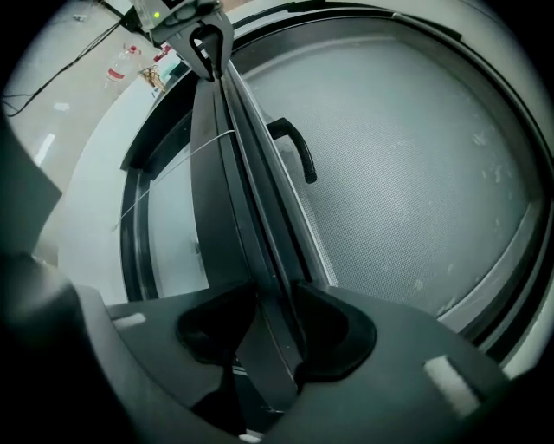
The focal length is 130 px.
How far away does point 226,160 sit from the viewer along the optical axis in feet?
0.385

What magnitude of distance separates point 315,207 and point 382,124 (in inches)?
7.35

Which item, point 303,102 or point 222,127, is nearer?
point 222,127

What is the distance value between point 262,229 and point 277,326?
79 millimetres

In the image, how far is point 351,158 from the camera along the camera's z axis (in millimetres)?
146

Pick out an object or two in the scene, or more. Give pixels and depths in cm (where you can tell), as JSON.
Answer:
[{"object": "black handle", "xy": [299, 147]}, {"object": "bar", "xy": [233, 173], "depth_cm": 11.3}]

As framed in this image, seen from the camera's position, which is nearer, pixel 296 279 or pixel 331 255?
pixel 296 279

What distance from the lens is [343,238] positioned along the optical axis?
0.137 meters

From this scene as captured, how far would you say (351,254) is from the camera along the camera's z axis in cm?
13.3

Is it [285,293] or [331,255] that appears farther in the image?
[331,255]

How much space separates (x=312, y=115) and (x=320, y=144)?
55mm

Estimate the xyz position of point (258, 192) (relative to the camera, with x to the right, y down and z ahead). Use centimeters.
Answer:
(-1.4, -2.0, 10.8)

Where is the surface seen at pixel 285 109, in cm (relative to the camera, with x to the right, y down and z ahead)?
(1.7, -17.5, 18.2)

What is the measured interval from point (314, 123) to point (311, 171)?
0.092m

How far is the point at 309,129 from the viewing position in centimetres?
16.2

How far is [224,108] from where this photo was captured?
136mm

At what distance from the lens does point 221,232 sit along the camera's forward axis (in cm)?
11.1

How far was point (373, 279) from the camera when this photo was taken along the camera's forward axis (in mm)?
126
